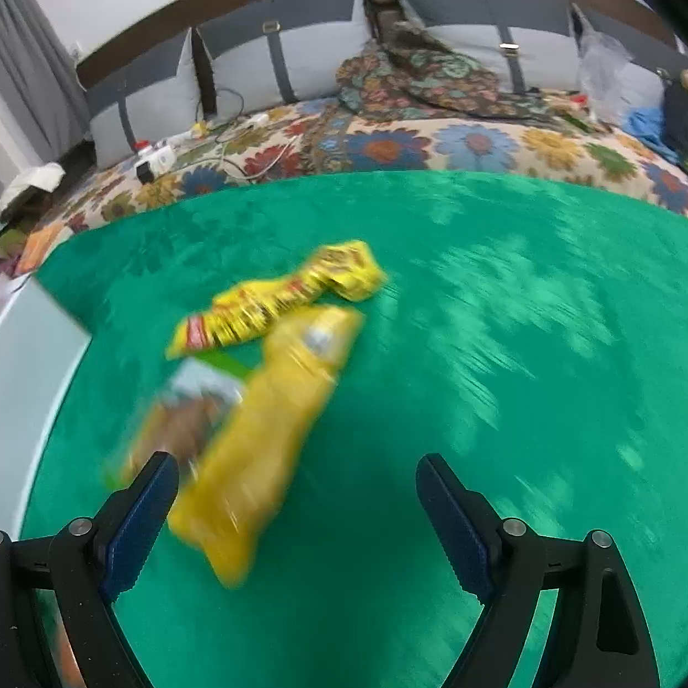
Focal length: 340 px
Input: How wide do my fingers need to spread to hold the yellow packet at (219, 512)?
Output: about 45mm
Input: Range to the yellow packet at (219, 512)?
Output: about 161mm
